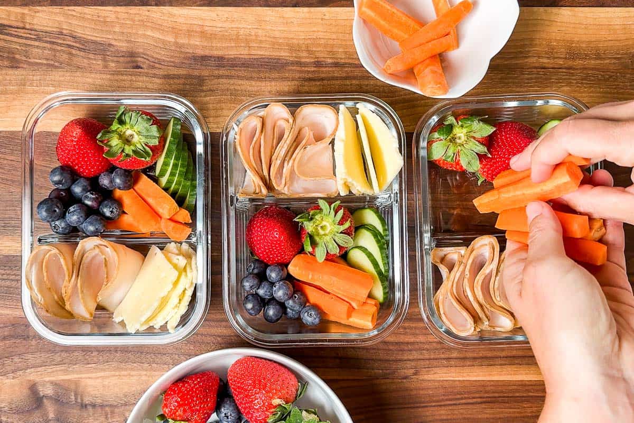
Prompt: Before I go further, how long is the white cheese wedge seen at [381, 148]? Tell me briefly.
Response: 0.066 m, roughly.

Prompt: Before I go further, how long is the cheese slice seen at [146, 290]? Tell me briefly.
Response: 0.062 m, roughly.

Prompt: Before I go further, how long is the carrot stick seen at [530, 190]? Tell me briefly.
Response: 0.083 m, roughly.

